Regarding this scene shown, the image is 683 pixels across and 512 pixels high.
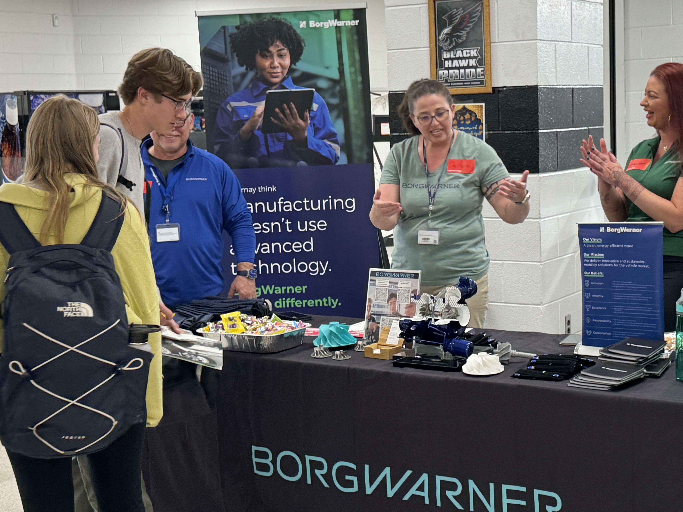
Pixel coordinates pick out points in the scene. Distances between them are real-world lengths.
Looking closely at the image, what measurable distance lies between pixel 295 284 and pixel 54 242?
2.28 metres

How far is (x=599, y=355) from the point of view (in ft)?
8.37

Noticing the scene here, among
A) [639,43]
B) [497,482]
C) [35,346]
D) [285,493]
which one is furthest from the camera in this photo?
[639,43]

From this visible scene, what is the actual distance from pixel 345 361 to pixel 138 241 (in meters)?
0.78

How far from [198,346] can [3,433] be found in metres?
0.72

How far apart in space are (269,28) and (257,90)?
267mm

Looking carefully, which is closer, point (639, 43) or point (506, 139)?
point (506, 139)

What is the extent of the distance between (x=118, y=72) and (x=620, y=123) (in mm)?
6074

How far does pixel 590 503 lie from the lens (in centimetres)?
238

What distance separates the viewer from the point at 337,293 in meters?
4.44

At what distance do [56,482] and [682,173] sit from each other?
207cm

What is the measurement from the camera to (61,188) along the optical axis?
86.1 inches

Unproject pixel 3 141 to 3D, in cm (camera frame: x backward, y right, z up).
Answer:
(-956, -314, 106)

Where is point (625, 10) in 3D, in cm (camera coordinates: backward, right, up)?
(-640, 186, 161)

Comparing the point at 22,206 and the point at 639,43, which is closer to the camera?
the point at 22,206

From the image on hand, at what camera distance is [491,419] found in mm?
2508

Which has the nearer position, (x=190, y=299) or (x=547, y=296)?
(x=190, y=299)

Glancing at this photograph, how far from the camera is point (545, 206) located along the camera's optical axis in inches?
158

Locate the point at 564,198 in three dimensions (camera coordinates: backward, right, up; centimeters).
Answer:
(-417, 95, 24)

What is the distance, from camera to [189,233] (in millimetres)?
3177

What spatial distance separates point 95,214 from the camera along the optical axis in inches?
86.9

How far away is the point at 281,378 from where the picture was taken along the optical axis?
114 inches

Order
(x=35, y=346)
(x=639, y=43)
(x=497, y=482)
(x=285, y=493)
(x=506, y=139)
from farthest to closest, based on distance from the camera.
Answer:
(x=639, y=43) → (x=506, y=139) → (x=285, y=493) → (x=497, y=482) → (x=35, y=346)
